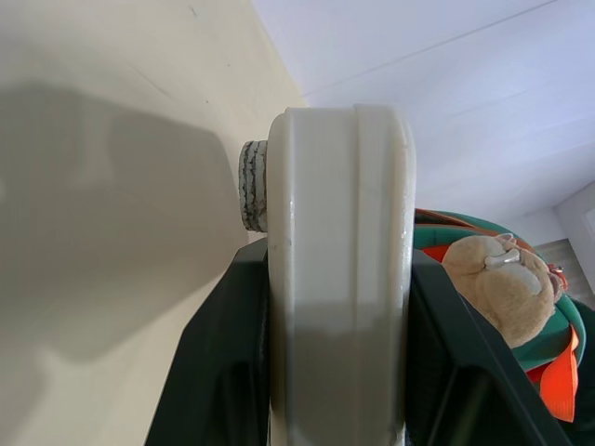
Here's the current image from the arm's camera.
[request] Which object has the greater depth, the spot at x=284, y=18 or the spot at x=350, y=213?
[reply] The spot at x=284, y=18.
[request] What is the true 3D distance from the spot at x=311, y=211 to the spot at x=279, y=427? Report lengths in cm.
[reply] 4.2 cm.
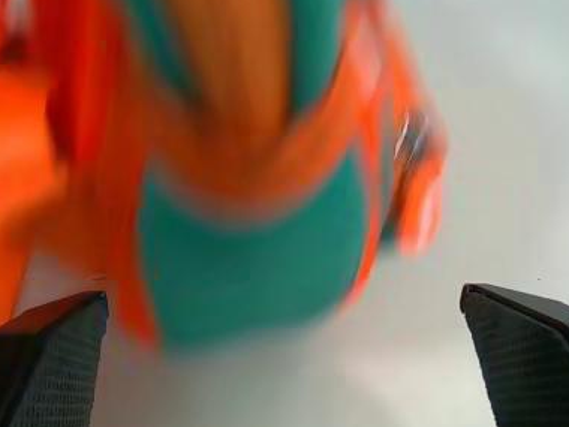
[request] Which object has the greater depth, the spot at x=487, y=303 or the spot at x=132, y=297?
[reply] The spot at x=132, y=297.
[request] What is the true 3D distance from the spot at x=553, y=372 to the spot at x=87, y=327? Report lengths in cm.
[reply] 6.7 cm.
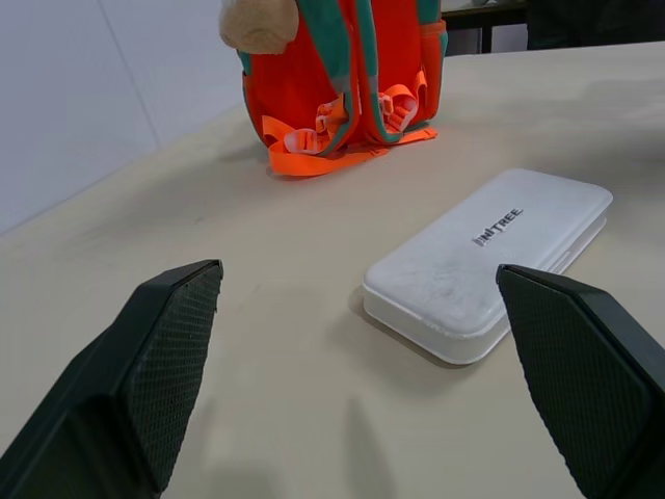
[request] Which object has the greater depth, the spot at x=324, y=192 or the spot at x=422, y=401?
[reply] The spot at x=324, y=192.
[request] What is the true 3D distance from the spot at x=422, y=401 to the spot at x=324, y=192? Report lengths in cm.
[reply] 24.0 cm.
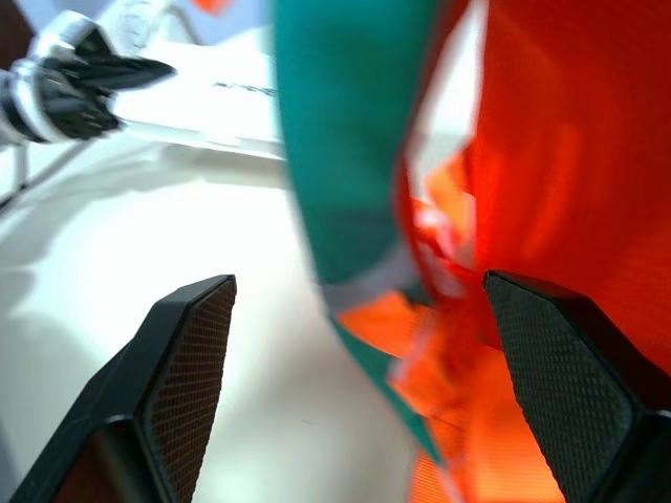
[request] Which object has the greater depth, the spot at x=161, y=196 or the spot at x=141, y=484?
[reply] The spot at x=161, y=196.
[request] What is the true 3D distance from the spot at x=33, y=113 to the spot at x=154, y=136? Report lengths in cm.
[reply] 9.1 cm.
